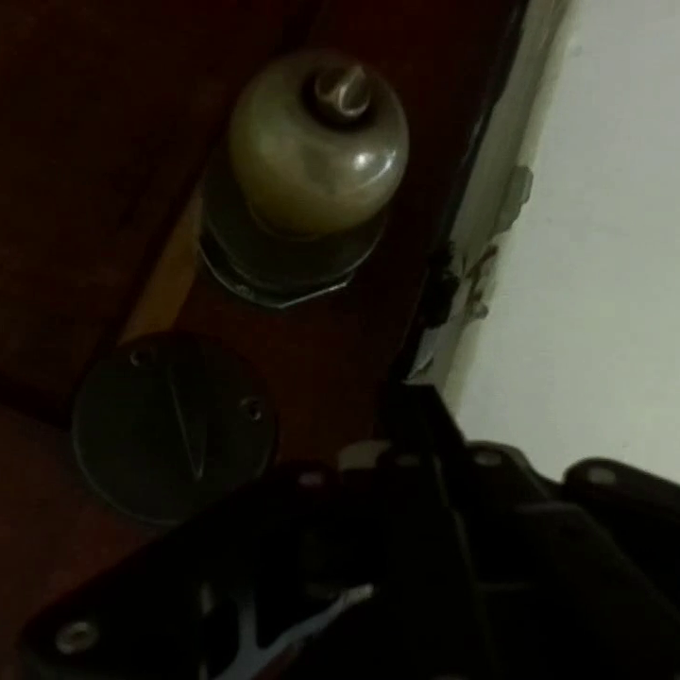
gripper aperture needed for the round door knob at x=317, y=128 in mm? 50
